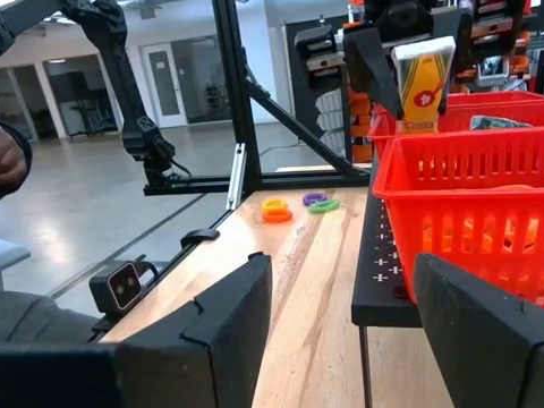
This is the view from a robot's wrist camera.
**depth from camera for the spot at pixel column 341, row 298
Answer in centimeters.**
I'd say 42.0 centimeters.

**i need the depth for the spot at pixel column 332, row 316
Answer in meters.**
Roughly 0.392 meters from the viewpoint.

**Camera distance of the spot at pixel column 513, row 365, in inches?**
The depth is 2.3 inches.

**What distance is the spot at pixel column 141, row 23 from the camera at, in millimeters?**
About 4468 millimeters from the camera.

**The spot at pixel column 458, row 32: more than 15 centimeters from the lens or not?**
yes

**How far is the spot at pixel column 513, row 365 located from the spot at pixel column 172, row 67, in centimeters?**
I get 494.5 centimeters.

